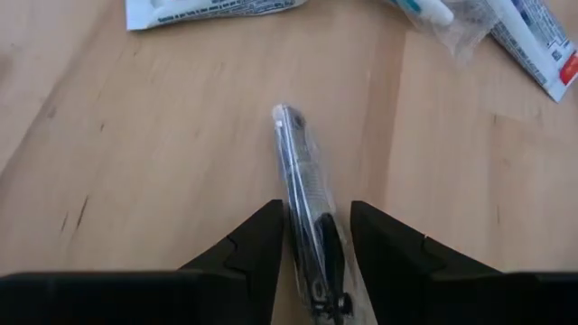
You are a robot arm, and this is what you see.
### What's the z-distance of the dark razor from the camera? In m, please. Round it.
0.10

